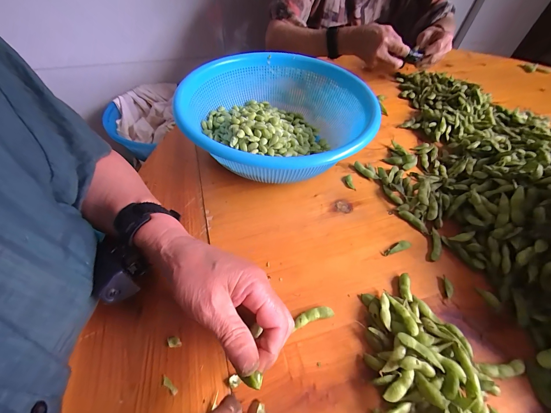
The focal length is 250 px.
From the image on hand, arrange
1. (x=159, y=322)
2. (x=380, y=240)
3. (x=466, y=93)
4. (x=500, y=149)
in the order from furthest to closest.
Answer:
(x=466, y=93) → (x=500, y=149) → (x=380, y=240) → (x=159, y=322)

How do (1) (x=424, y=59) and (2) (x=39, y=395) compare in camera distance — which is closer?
(2) (x=39, y=395)

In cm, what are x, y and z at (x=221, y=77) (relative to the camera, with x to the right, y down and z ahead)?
(-8.9, -20.9, 40.9)

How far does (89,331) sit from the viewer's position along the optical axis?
0.25 m

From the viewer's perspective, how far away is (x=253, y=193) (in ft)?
1.20

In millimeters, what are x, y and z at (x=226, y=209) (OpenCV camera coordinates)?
(-68, 4, 347)

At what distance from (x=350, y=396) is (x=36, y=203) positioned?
306mm

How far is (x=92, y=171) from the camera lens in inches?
10.45

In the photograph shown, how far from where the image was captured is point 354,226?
1.121ft

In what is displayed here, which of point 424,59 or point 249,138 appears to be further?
point 424,59

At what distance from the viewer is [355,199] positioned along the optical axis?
14.61 inches

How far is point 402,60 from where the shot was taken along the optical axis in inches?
21.98

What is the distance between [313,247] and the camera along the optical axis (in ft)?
1.04

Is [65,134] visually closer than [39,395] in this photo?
No

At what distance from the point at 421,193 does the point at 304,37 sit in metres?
0.50

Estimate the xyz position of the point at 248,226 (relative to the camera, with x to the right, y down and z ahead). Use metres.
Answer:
(-0.036, 0.026, 0.333)

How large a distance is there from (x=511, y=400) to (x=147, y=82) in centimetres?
131.8

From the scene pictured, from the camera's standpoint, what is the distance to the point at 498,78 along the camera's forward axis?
687mm

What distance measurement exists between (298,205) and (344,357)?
0.622 ft

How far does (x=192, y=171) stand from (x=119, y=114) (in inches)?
29.86

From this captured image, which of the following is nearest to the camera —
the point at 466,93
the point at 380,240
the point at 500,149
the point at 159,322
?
the point at 159,322

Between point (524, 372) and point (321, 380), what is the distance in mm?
196

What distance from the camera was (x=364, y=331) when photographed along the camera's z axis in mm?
257
